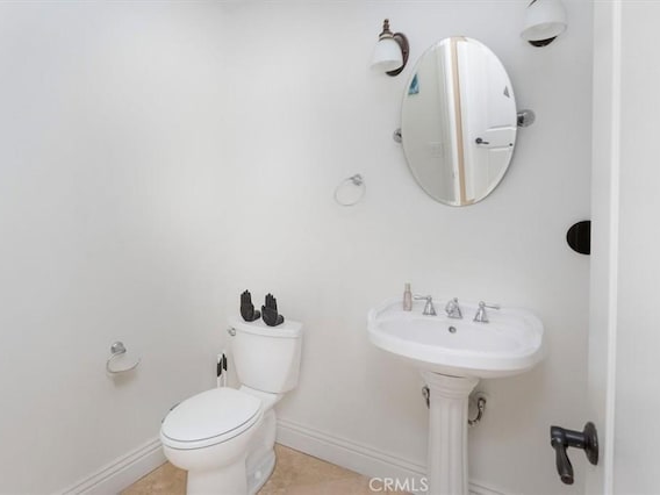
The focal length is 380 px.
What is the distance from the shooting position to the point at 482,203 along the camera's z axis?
154 centimetres

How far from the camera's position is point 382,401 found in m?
1.81

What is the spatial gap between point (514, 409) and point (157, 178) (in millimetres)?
1915

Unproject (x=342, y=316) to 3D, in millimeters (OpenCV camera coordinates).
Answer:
(61, 352, 1913)

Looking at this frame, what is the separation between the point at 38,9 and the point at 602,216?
75.8 inches

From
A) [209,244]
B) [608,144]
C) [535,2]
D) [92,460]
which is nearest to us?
[608,144]

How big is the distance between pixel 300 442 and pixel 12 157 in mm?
1864

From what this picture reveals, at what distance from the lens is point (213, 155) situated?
2.15m

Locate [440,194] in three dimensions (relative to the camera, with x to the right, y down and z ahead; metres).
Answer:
(0.47, -0.22, 1.61)

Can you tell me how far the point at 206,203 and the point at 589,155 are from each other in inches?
70.4

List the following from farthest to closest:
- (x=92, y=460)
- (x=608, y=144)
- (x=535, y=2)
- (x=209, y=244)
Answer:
(x=209, y=244)
(x=92, y=460)
(x=535, y=2)
(x=608, y=144)

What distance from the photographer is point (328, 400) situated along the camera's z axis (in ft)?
6.48

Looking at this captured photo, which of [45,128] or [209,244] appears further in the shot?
[209,244]

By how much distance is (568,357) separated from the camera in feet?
4.65

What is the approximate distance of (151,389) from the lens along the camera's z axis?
6.15ft

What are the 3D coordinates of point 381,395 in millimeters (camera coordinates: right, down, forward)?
(247, 711, 1809)

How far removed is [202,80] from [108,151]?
71cm

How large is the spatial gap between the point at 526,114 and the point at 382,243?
767mm

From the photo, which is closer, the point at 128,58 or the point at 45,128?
the point at 45,128

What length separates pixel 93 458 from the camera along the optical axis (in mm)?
1618

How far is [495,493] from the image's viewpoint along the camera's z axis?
1575 mm

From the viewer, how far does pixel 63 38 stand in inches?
58.2

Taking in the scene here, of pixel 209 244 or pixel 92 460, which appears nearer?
pixel 92 460
